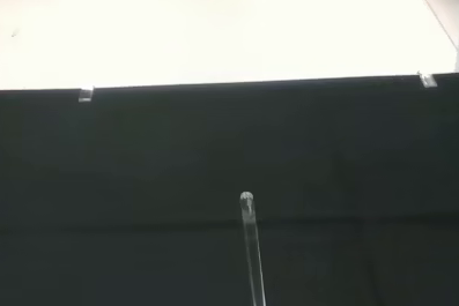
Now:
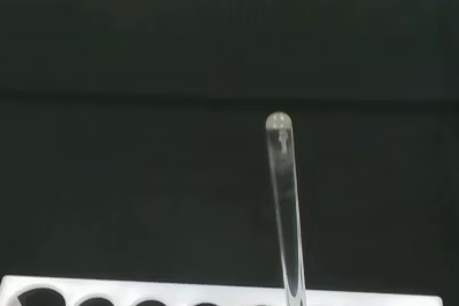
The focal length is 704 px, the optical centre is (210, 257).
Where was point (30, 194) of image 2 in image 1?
[55, 294]
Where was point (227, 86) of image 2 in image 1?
[192, 215]
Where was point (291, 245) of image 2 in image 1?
[256, 270]
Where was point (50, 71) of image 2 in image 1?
[59, 211]
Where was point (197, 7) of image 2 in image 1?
[164, 164]
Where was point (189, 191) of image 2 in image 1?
[172, 285]
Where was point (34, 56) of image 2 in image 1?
[46, 202]
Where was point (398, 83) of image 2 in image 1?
[312, 208]
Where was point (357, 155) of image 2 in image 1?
[289, 255]
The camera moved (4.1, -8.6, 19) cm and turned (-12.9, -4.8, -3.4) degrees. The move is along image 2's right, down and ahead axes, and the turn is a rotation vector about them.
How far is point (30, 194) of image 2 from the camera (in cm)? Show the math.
Same point in image 1: (55, 294)
Lens distortion: small
Corrected for the turn = (55, 294) rotated by (12.9, 4.8, 3.4) degrees = (117, 127)
Parallax in x = 117 - 30 = 87 px
Pixels from centre = 117 - 210 = -93 px
Depth = (focal length * move right - pixels from centre * move ahead) / parallax = (704 * 4.1 - (-93) * 19) / 87 = (2886.4 - (-1767)) / 87 = 4653.4 / 87 = 53.5 cm
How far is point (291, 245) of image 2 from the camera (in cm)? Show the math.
Same point in image 1: (256, 270)
Lens distortion: small
Corrected for the turn = (256, 270) rotated by (12.9, 4.8, 3.4) degrees = (321, 113)
Parallax in y = 113 - 245 = -132 px
Pixels from centre = 113 - 257 = -144 px
Depth = (focal length * move down - pixels from centre * move ahead) / parallax = (704 * (-8.6) - (-144) * 19) / (-132) = (-6054.4 - (-2736)) / (-132) = -3318.4 / (-132) = 25.1 cm
